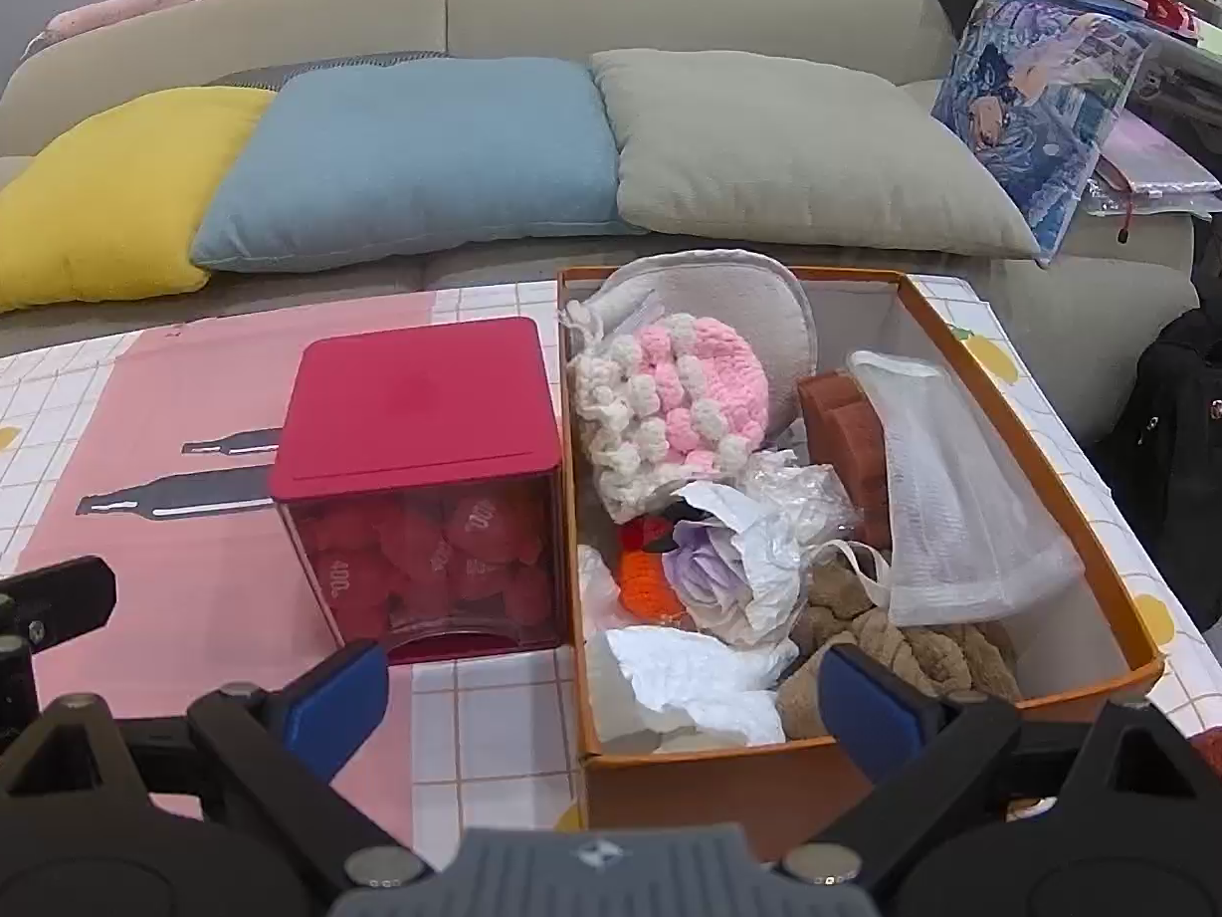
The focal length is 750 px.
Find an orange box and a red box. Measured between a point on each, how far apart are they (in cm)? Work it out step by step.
Orange box: at (1084, 649), depth ≈ 26.1 cm
Red box: at (415, 488), depth ≈ 28.4 cm
Gap in the image plane ≈ 28.4 cm
Depth gap = 28.4 − 26.1 = 2.3 cm
Total distance = √(gap in the image plane² + depth gap²) = √(28.4² + 2.3²) = 28.5 cm
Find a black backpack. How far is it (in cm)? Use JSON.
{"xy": [1183, 456], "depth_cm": 70.3}
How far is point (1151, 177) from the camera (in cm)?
74.2
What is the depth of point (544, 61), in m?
0.842
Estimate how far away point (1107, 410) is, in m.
0.859
